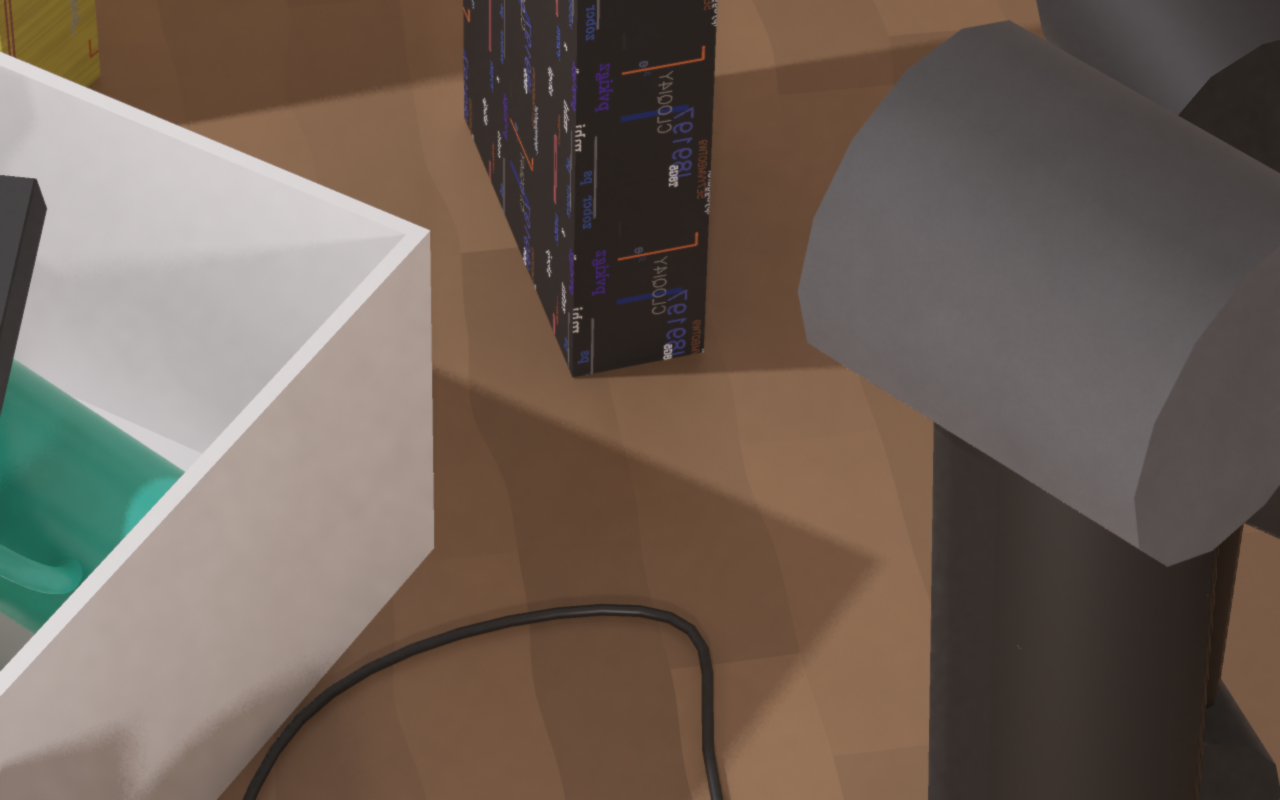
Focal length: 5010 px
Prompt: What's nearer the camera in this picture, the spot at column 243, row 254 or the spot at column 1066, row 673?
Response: the spot at column 1066, row 673

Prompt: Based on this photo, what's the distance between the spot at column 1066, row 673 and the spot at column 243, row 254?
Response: 79 centimeters

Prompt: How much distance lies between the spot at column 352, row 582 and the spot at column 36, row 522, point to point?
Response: 14 centimeters

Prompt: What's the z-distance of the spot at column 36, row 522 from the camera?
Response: 184 centimeters

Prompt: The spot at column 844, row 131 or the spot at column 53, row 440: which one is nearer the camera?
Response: the spot at column 53, row 440

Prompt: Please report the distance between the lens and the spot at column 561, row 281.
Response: 204 centimeters

